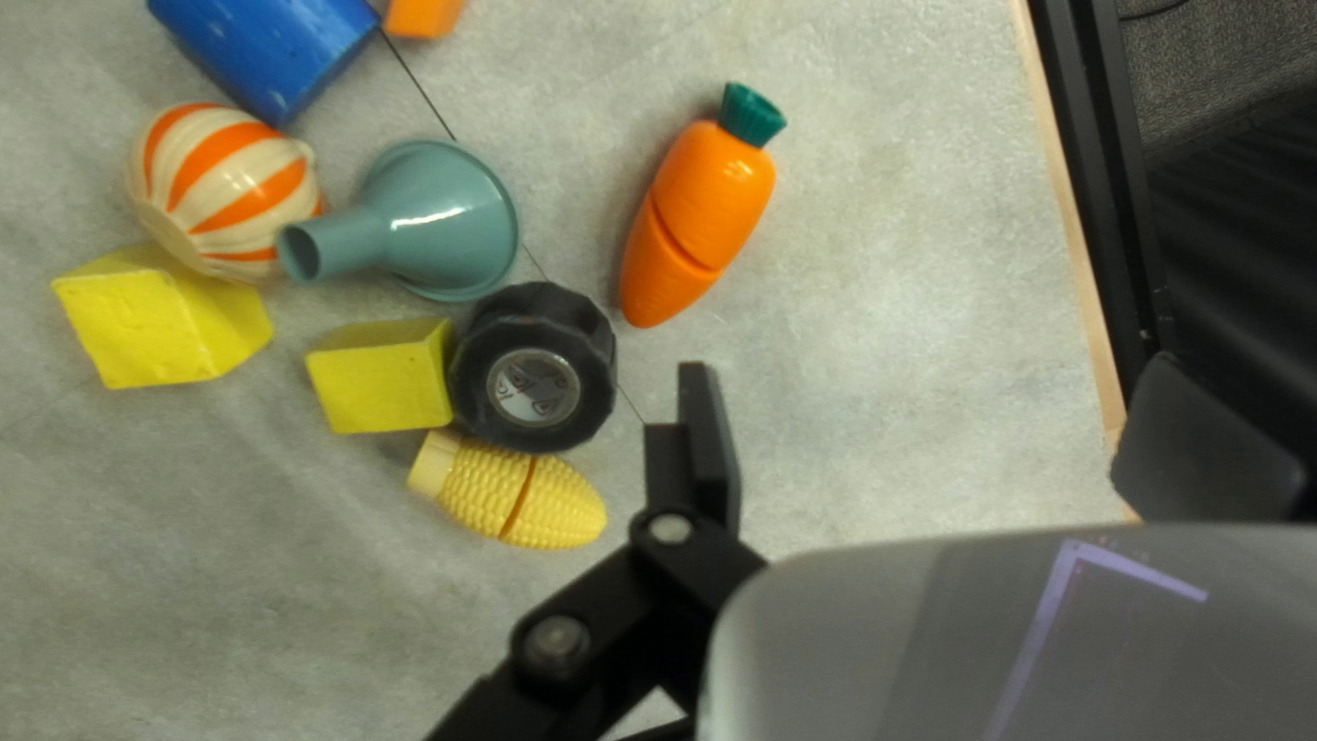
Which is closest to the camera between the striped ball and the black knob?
the striped ball
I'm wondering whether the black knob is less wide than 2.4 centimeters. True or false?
false
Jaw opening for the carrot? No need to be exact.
3 centimeters
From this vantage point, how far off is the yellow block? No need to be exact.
24 centimeters
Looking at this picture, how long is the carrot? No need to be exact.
8 centimeters
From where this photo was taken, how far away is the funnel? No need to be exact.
22 centimeters
